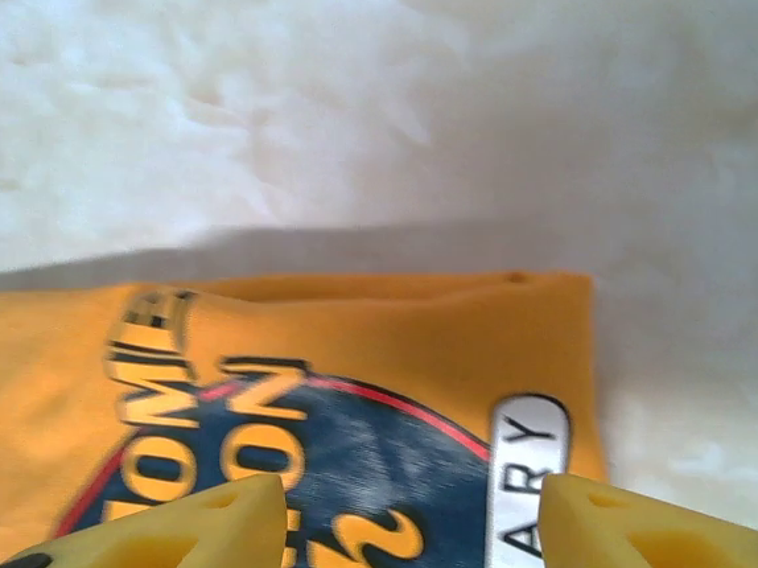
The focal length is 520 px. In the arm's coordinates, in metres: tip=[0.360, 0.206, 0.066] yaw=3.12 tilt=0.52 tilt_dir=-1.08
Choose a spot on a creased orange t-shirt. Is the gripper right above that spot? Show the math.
Creased orange t-shirt: pixel (411, 404)
Where the gripper would land: (451, 445)
Error right in the image ≈ -0.010 m
Error up in the image ≈ 0.010 m
Image right, in the arm's axes = (cos(yaw), sin(yaw)) = (cos(3.12), sin(3.12)) = (-1.000, 0.022)
Image up, in the arm's axes = (-sin(yaw), cos(yaw)) = (-0.022, -1.000)
Move = error right × image right + error up × image up = -0.010 × (-1.000, 0.022) + 0.010 × (-0.022, -1.000) = (0.010, -0.010) m
Goal = tip + move = (0.360, 0.206) + (0.010, -0.010) = (0.370, 0.196) m
Distance to move = √(0.010² + (-0.010)²) = 0.014 m
Lined up (within 0.02 m)? 0.014 < 0.02, so yes
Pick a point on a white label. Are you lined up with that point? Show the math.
White label: pixel (531, 431)
Where the gripper would land: (451, 445)
Error right in the image ≈ 0.019 m
Error up in the image ≈ 0.003 m
Image right, in the arm's axes = (cos(yaw), sin(yaw)) = (cos(3.12), sin(3.12)) = (-1.000, 0.022)
Image up, in the arm's axes = (-sin(yaw), cos(yaw)) = (-0.022, -1.000)
Move = error right × image right + error up × image up = 0.019 × (-1.000, 0.022) + 0.003 × (-0.022, -1.000) = (-0.019, -0.003) m
Goal = tip + move = (0.360, 0.206) + (-0.019, -0.003) = (0.341, 0.203) m
Distance to move = √((-0.019)² + (-0.003)²) = 0.019 m
Lined up (within 0.02 m)? 0.019 < 0.02, so yes
